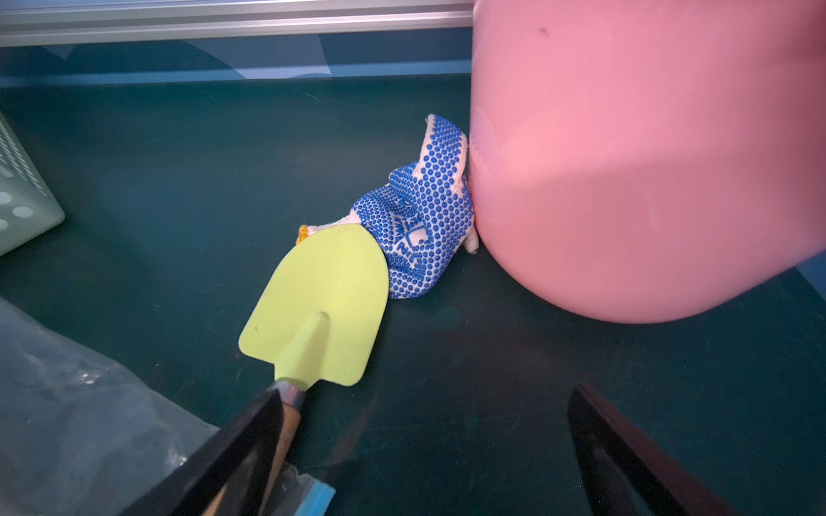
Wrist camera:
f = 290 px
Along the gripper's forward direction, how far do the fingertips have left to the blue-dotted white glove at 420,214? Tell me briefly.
The blue-dotted white glove at 420,214 is 11.1 cm ahead.
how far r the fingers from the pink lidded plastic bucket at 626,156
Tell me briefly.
The gap is 10.5 cm.
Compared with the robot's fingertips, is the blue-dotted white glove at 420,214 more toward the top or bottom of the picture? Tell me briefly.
The blue-dotted white glove at 420,214 is nearer the top of the picture than the robot's fingertips.
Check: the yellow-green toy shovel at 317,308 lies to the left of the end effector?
Yes.
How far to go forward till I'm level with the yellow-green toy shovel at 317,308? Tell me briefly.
7.6 cm more.
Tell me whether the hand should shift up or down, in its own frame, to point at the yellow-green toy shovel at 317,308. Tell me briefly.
Move the gripper down.
